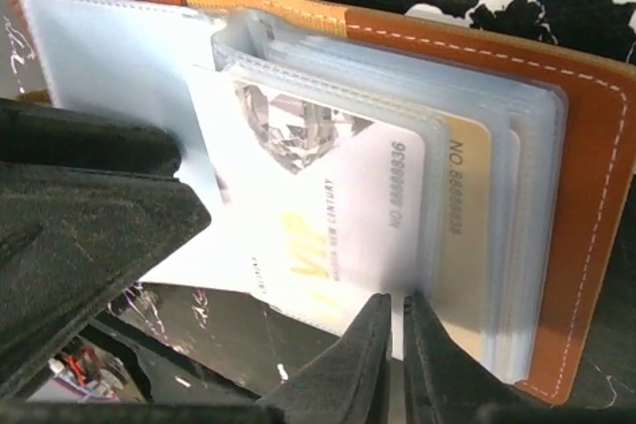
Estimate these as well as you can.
[request] Of the gold card at x=467, y=238 and the white credit card at x=336, y=217, how many sit further left in the photo than the white credit card at x=336, y=217: none or one?
[reply] none
[request] If the gold card at x=467, y=238 were pushed a little toward the left edge of the frame, would it get farther from the centre?
[reply] no
